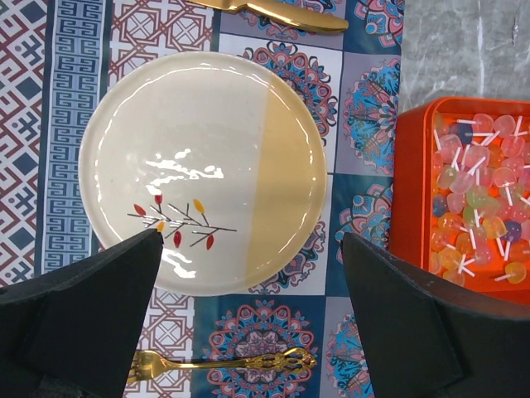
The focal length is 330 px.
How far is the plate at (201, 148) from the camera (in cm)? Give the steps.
Real size ≈ 20.7 cm
Edges: (105, 97), (302, 245)
Size in the image = √((302 - 105)² + (245 - 97)²) = 246 px
Distance from the camera = focal length · real size / size in the image = 330 · 20.7 / 246 = 27.8 cm
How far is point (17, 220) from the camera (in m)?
0.267
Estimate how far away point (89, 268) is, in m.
0.096
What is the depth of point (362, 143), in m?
0.307
